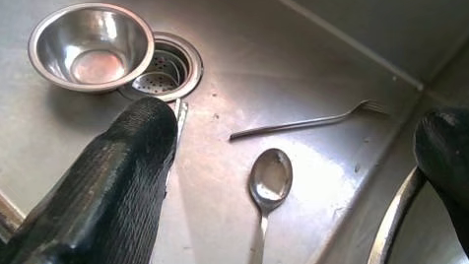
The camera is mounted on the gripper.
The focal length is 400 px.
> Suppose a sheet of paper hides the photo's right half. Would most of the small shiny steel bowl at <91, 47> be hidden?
no
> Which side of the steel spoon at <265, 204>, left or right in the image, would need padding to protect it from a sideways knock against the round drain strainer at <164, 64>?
left
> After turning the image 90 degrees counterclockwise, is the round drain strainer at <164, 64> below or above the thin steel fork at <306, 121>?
below
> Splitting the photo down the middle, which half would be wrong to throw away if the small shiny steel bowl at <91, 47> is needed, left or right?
left
